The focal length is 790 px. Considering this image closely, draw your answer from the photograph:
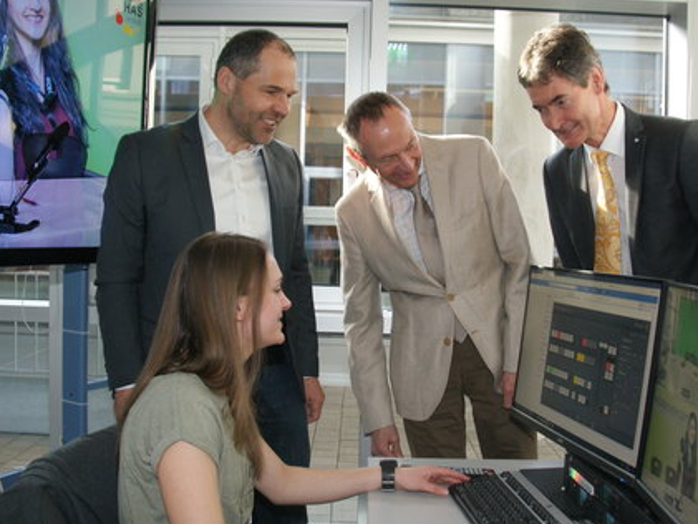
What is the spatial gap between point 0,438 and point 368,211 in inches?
67.9

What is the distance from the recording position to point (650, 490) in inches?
48.0

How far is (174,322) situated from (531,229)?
6.71ft

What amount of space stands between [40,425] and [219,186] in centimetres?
147

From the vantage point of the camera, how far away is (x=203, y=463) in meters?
1.17

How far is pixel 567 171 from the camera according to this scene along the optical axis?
6.95 ft

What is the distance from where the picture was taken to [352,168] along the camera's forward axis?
2.99 meters

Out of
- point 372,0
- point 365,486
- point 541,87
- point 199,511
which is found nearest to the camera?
point 199,511

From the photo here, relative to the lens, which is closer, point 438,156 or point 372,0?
point 438,156

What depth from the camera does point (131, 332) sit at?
1.99 metres

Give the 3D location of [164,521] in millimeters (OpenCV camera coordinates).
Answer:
(-288, 407, 1270)

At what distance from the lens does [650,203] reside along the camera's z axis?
1887 mm

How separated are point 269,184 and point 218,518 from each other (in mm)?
1155

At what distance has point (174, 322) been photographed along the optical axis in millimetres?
1349

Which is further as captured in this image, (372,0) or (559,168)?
(372,0)

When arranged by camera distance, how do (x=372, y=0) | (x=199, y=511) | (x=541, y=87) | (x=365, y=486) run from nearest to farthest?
(x=199, y=511), (x=365, y=486), (x=541, y=87), (x=372, y=0)

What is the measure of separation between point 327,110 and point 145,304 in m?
1.34

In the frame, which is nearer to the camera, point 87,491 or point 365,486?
point 87,491

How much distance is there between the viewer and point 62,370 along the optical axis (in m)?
2.54

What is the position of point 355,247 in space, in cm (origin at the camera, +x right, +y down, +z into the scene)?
(2, -4, 222)

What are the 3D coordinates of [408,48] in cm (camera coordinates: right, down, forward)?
(23, -83, 304)

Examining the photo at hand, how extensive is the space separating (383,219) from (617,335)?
933mm

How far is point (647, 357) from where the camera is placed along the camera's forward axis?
1241 mm
